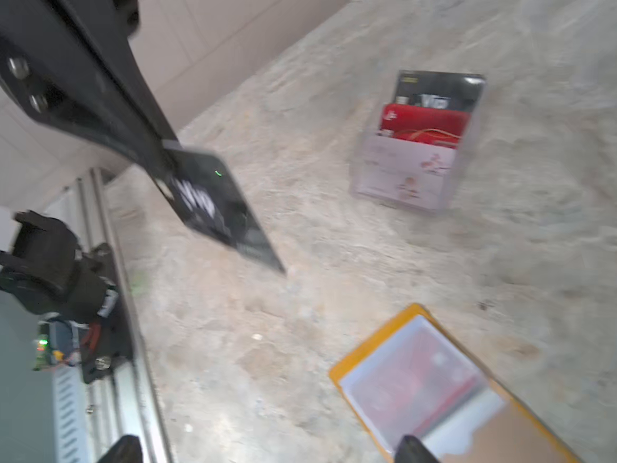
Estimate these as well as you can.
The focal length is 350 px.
**Question:** Find the gripper displacement, left-right and up-down in the camera view, that aligns it with the red credit card at (413, 123). Give it in centimetres. Leave out the unit. Count right and down as positive.
**Answer:** (16.7, -3.4)

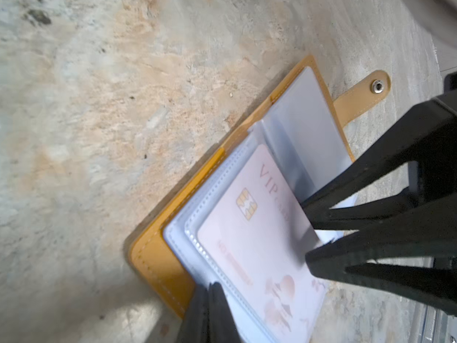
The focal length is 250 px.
**Question:** Find the gripper displacement, left-right and up-down in the camera view, that aligns it with the card at (256, 236). Give it in centimetres. Leave out the unit. Use signs: + is right and down.
**Answer:** (2.4, -0.8)

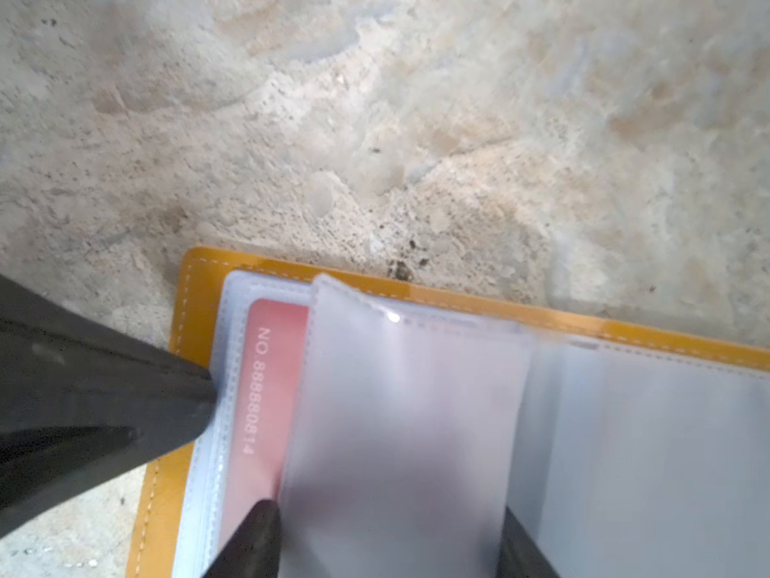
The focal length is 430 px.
**Question:** Find the gripper displacement, left-right and up-down in the camera view, that aligns it with the red credit card at (271, 364). Give it in centimetres. Leave out the unit. Count right and down as positive.
**Answer:** (-2.2, -2.6)

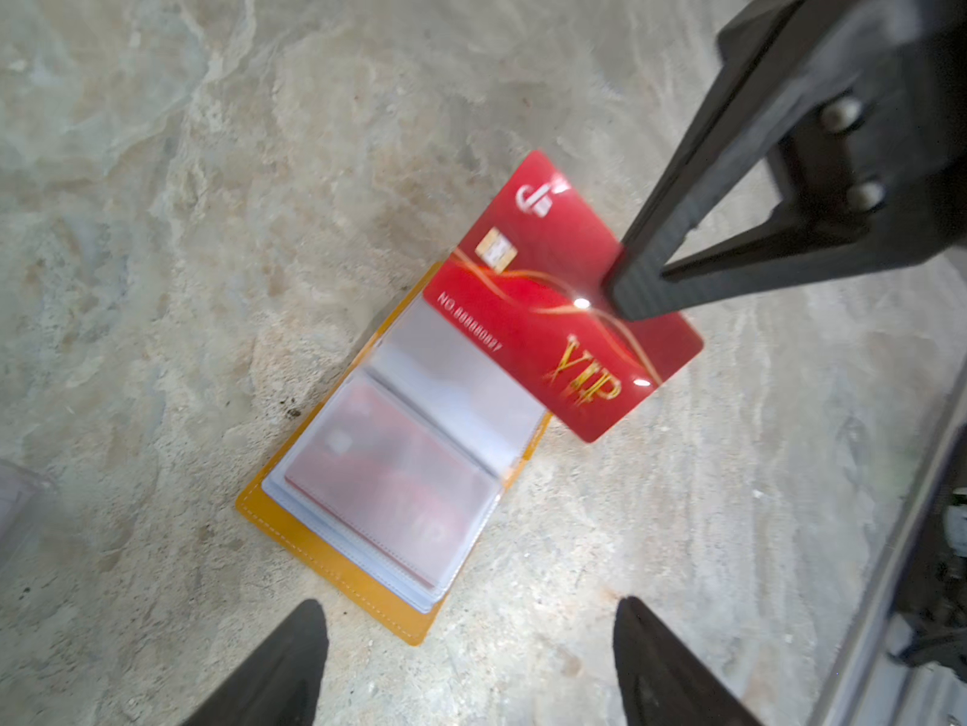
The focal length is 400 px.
**Question:** Find the gripper displacement, left-right and up-down in the camera view, that aligns it with the red card at (515, 288). Give it in centimetres. Leave out the unit. Use signs: + is right and down.
**Answer:** (1.7, -5.5)

